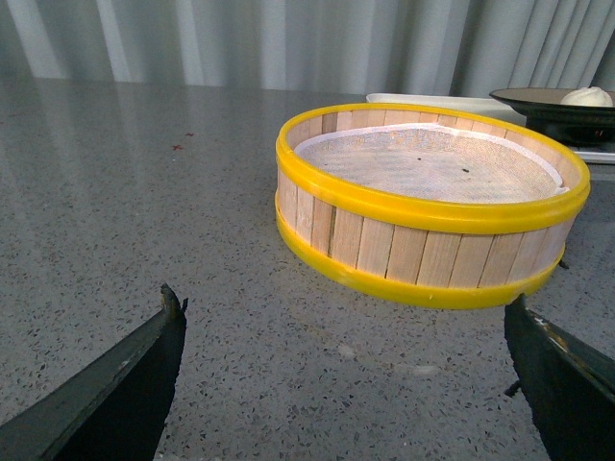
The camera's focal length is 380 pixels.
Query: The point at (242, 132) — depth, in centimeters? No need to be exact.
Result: Approximately 49 centimeters.
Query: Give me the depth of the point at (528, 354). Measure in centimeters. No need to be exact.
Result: It's roughly 9 centimeters from the lens.
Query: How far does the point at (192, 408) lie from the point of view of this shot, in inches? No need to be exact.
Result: About 6 inches.
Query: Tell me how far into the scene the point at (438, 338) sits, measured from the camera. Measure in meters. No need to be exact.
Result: The depth is 0.20 meters.
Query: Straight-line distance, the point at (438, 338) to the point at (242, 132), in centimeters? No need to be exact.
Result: Estimated: 38 centimeters.
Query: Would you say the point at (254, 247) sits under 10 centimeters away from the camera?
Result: no
